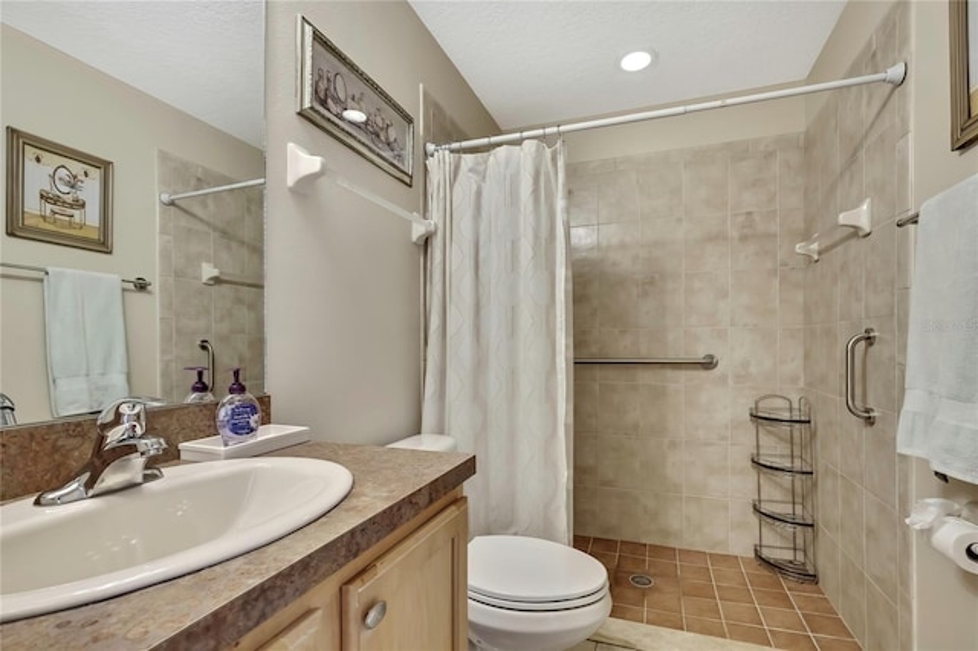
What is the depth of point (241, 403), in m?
0.902
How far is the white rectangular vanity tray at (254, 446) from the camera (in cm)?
89.4
